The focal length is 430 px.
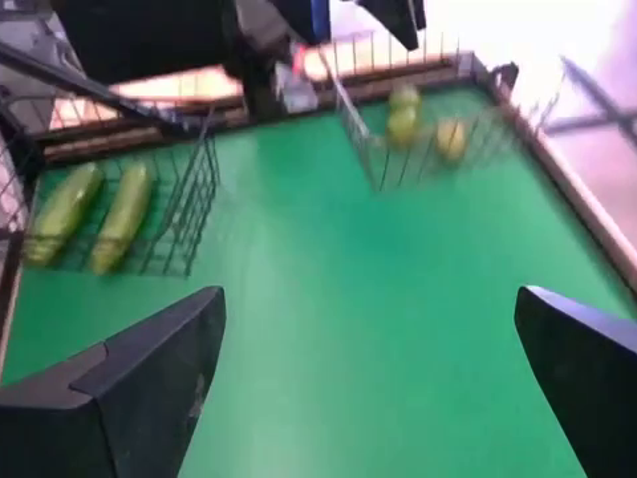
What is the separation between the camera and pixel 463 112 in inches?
27.69

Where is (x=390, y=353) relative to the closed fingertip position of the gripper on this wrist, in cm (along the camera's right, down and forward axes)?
(6.5, 11.0, 36.9)

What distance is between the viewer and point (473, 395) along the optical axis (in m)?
0.442

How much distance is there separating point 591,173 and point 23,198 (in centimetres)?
199.7

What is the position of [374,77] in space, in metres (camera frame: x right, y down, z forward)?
(0.101, -0.287, 0.760)

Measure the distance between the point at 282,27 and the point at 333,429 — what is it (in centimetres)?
51.5

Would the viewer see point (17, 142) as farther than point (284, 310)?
Yes

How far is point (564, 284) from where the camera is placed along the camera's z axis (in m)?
0.505

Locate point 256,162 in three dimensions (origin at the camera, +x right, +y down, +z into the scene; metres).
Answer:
(-0.094, -0.118, 0.674)

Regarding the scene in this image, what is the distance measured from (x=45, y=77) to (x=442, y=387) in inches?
24.13

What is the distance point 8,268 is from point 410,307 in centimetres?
53.3

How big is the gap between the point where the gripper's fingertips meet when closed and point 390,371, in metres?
0.383

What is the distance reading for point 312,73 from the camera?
0.769 meters

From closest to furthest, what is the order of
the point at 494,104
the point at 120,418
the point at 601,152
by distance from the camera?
the point at 120,418
the point at 494,104
the point at 601,152

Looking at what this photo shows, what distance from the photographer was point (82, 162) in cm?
70.2

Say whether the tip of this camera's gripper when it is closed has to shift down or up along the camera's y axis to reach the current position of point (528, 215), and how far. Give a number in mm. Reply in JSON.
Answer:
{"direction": "up", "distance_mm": 50}

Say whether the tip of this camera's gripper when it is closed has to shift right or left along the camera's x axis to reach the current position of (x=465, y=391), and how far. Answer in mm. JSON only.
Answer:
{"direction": "right", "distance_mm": 139}

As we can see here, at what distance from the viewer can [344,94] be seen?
2.256 ft

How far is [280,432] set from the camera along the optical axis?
44.0 centimetres

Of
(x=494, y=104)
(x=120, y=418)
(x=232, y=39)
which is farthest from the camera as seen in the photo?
(x=494, y=104)

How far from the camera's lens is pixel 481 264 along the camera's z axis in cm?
53.2

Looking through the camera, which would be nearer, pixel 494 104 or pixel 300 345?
pixel 300 345

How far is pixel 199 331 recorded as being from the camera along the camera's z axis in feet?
0.300

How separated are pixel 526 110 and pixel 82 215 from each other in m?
0.693

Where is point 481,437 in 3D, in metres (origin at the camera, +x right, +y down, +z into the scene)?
(0.162, 0.198, 0.417)

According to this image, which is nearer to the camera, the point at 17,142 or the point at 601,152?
the point at 17,142

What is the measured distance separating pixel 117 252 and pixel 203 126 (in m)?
0.241
